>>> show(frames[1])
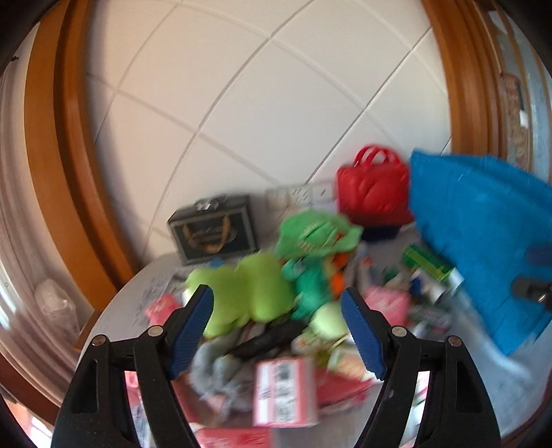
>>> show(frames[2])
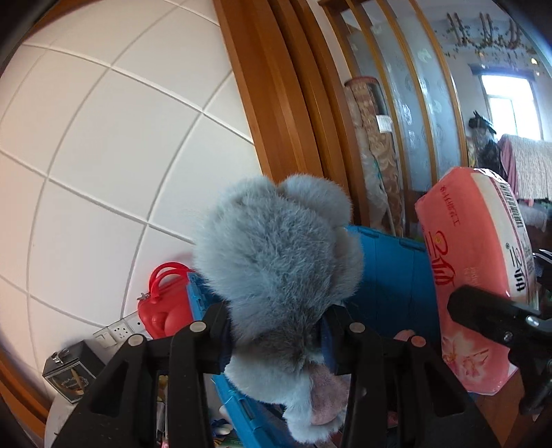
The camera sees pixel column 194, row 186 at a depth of 66 centimeters.
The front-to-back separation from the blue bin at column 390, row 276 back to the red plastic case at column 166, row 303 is 12 centimeters.
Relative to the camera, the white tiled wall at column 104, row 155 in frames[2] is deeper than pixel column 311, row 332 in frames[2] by 37 centimeters.
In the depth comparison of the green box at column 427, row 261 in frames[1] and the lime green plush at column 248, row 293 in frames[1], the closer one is the lime green plush.
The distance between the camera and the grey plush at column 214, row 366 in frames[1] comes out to 28 centimeters.
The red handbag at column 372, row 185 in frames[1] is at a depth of 60 centimeters.
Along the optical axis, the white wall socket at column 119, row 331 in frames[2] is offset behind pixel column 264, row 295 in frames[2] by 45 centimeters.
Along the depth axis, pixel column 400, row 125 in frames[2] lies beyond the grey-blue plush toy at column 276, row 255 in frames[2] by 92 centimeters.
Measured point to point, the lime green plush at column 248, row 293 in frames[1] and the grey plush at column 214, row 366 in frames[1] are 14 centimeters apart.
